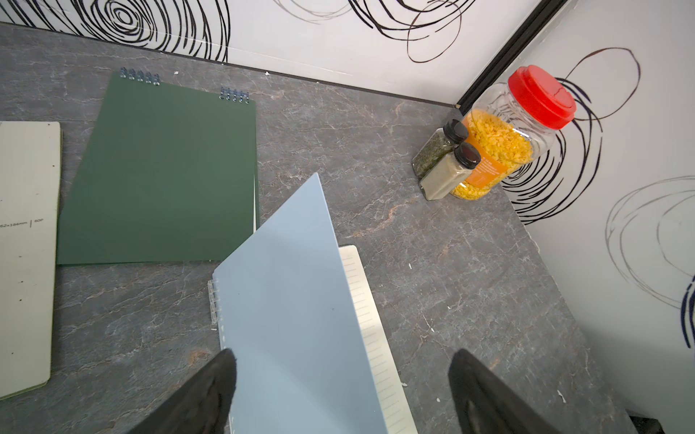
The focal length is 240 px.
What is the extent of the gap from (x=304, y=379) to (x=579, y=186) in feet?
2.091

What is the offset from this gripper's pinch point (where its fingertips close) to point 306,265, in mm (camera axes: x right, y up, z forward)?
(-25, 23, 61)

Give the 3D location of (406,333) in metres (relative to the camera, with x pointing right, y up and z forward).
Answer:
(0.083, -0.146, 0.333)

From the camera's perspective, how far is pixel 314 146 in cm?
42.2

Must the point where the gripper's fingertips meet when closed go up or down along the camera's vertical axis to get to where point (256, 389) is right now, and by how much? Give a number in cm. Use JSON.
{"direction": "down", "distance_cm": 7.6}

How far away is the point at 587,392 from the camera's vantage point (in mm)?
399

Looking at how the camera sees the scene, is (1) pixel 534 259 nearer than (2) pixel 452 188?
No

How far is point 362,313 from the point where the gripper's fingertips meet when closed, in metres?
0.235

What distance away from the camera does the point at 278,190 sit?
359 millimetres

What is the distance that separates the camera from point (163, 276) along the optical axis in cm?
26.2

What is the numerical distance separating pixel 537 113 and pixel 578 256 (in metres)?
0.340

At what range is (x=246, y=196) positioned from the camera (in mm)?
334

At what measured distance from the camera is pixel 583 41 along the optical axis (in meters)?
0.486

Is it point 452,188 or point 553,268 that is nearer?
point 452,188

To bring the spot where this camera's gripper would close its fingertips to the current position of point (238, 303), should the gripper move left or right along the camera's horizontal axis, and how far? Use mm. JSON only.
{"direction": "left", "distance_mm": 100}

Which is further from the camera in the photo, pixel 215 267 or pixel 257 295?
pixel 215 267

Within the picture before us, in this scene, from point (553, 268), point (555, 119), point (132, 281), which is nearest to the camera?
point (132, 281)

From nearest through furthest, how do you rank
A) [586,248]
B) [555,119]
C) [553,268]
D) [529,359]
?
[555,119] < [529,359] < [586,248] < [553,268]

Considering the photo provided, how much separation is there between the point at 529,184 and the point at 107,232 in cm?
77.7

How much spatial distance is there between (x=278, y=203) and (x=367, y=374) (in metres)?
0.272

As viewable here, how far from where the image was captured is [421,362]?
323 mm

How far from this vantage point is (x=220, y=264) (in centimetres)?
26.1

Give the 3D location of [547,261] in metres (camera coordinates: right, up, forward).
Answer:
(0.466, -0.092, 0.562)

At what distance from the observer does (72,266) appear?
23.8cm

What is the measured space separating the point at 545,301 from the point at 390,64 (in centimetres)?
56.0

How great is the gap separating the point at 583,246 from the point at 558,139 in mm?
219

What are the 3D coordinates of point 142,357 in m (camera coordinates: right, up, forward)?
(-0.191, -0.122, 0.228)
